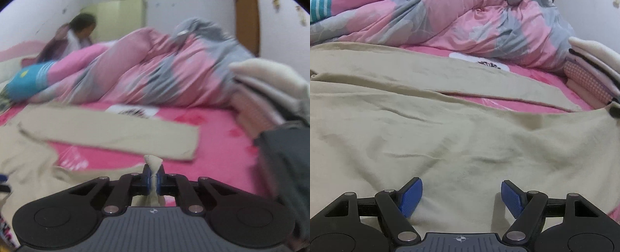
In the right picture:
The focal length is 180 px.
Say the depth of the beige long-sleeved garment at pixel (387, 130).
7.4 inches

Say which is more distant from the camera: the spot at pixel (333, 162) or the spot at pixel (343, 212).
the spot at pixel (333, 162)

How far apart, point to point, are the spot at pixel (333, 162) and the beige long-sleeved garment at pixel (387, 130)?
2.7 inches

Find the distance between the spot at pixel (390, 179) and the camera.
5.6 inches

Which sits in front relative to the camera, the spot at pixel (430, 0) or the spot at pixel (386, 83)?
the spot at pixel (386, 83)

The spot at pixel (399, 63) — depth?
14.4 inches

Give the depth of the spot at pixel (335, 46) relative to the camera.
14.5 inches

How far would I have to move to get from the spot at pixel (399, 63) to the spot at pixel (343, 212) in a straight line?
13.9 inches

